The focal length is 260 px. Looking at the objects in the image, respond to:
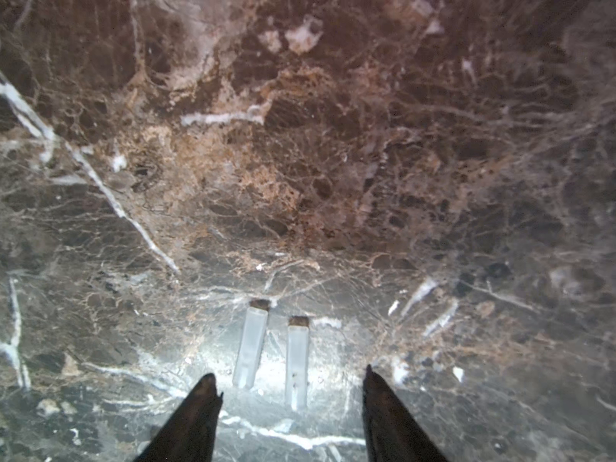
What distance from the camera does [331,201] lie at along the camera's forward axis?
0.132 m

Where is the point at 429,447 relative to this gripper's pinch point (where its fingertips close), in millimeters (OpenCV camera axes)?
(36, -4, -29)

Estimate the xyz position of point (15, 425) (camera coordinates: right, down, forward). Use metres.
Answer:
(-0.200, 0.124, 0.158)

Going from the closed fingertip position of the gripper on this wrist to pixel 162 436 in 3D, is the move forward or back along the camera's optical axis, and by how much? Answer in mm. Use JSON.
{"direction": "back", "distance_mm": 32}

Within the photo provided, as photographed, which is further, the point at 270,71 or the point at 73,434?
the point at 73,434

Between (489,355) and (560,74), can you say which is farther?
(489,355)

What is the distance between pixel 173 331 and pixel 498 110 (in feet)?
0.646

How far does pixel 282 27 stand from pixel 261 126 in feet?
0.137

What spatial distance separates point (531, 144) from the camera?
5.01 inches

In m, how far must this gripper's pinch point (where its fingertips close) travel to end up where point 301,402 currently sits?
0.064

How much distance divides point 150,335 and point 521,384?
20.7cm

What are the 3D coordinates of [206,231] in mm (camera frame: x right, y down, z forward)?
(-55, 0, 136)

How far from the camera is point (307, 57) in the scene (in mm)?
123

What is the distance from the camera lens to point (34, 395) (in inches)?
6.06

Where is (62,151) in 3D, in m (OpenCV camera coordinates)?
(-0.133, -0.040, 0.130)

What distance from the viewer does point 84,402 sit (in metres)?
0.154

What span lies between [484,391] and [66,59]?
27.3cm

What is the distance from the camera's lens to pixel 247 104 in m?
0.126

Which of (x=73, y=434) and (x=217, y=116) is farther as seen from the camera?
(x=73, y=434)

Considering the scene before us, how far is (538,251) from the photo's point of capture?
0.135 metres

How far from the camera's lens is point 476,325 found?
141mm

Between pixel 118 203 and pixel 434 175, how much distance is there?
165mm

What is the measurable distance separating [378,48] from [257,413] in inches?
7.57

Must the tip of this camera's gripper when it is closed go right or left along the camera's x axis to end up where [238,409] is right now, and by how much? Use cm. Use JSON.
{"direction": "left", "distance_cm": 3.5}

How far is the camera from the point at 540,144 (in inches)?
5.01
